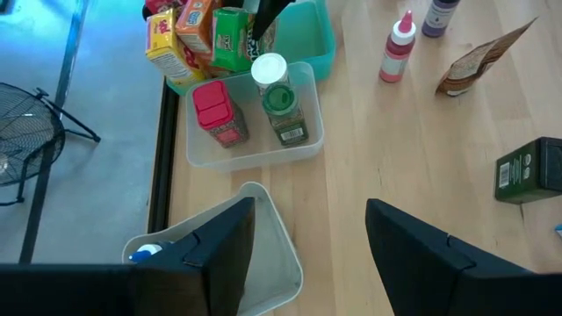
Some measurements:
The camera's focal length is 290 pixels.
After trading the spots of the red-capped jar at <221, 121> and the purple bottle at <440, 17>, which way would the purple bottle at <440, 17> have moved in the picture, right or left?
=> left
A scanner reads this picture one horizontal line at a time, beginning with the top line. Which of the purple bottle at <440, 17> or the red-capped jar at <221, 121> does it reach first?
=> the purple bottle
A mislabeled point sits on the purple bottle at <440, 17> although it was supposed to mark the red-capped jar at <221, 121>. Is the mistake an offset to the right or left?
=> right
